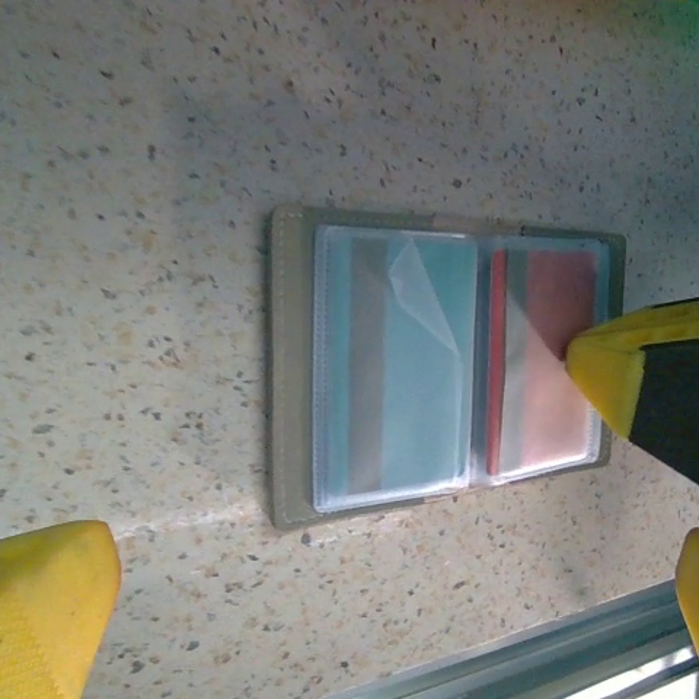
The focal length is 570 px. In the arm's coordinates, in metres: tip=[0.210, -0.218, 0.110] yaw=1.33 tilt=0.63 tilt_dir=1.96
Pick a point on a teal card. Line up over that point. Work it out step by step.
Teal card: pixel (409, 379)
Where the gripper would land: (236, 425)
Error right in the image ~ 0.058 m
Error up in the image ~ 0.011 m
Image right, in the arm's axes = (cos(yaw), sin(yaw)) = (cos(1.33), sin(1.33)) = (0.238, 0.971)
Image up, in the arm's axes = (-sin(yaw), cos(yaw)) = (-0.971, 0.238)
Move = error right * image right + error up * image up = 0.058 * (0.238, 0.971) + 0.011 * (-0.971, 0.238) = (0.003, 0.059) m
Goal = tip + move = (0.210, -0.218) + (0.003, 0.059) = (0.213, -0.159) m
Length of the move = sqrt(0.003**2 + 0.059**2) = 0.059 m
Already lined up (within 0.02 m)? 0.059 >= 0.02, so no
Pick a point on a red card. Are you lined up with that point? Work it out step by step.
Red card: pixel (557, 328)
Where the gripper would land: (236, 425)
Error right in the image ~ 0.124 m
Error up in the image ~ 0.026 m
Image right, in the arm's axes = (cos(yaw), sin(yaw)) = (cos(1.33), sin(1.33)) = (0.238, 0.971)
Image up, in the arm's axes = (-sin(yaw), cos(yaw)) = (-0.971, 0.238)
Move = error right * image right + error up * image up = 0.124 * (0.238, 0.971) + 0.026 * (-0.971, 0.238) = (0.004, 0.127) m
Goal = tip + move = (0.210, -0.218) + (0.004, 0.127) = (0.214, -0.091) m
Length of the move = sqrt(0.004**2 + 0.127**2) = 0.127 m
Lined up (within 0.02 m)? 0.127 >= 0.02, so no
